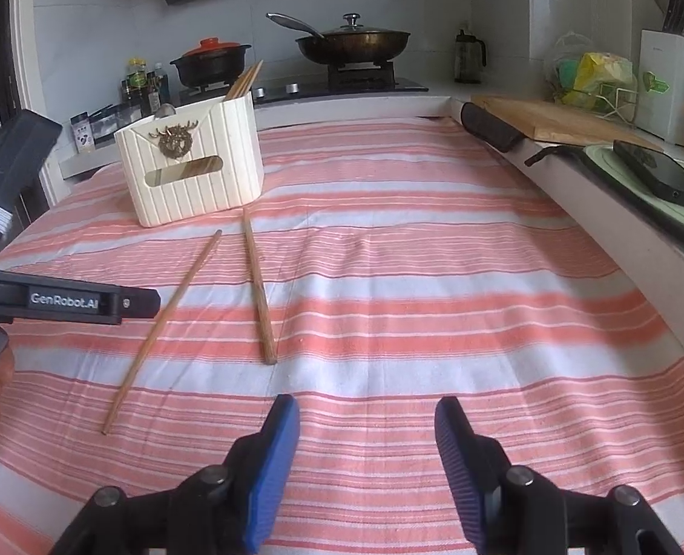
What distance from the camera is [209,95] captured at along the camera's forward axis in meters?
0.946

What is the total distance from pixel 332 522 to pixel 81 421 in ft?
0.559

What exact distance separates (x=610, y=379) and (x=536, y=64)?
2.900 feet

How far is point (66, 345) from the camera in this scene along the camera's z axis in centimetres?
24.1

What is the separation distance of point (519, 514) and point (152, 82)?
1493 mm

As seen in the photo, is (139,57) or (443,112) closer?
(443,112)

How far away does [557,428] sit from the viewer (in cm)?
15.2

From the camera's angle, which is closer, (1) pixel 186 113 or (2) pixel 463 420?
(2) pixel 463 420

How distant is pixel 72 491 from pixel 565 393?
277mm

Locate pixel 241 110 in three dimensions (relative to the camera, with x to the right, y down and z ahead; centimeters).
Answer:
(-11.2, -18.6, 37.2)

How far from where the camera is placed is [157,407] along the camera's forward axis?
0.190 meters

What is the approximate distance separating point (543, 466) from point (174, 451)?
7.24 inches

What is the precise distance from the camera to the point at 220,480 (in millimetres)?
71

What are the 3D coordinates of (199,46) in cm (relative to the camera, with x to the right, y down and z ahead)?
(-54.6, -87.9, 113.2)

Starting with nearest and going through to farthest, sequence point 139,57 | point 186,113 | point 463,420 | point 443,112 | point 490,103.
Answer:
point 463,420
point 186,113
point 490,103
point 443,112
point 139,57

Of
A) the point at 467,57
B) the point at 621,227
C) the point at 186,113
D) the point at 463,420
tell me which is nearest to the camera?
the point at 463,420

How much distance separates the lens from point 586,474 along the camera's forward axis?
4.98 inches

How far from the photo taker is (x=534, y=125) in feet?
1.235

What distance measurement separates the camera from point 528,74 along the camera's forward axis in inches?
29.69

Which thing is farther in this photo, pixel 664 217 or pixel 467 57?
pixel 467 57

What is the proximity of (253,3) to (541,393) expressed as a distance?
144.6 centimetres

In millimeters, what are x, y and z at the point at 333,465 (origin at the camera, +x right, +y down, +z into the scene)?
(-5, 85, 153)

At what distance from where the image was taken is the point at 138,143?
35.4 cm
